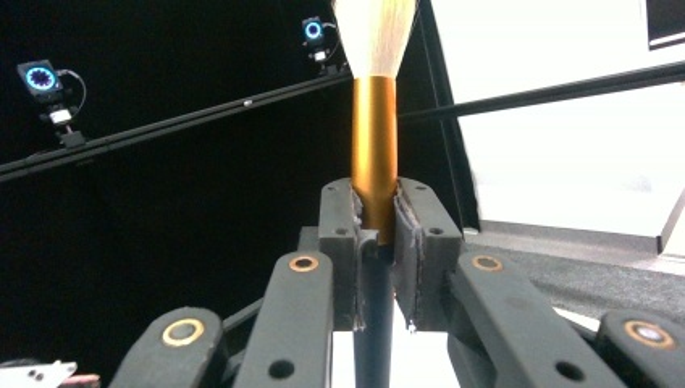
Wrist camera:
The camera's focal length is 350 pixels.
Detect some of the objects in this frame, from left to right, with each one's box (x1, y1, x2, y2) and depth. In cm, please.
1. black metal rail: [0, 71, 351, 183], 96.1 cm
2. black camera: [16, 60, 65, 105], 87.2 cm
3. black camera: [302, 16, 326, 61], 133.3 cm
4. black metal rail: [399, 61, 685, 124], 73.0 cm
5. black metal rail: [414, 2, 480, 230], 173.5 cm

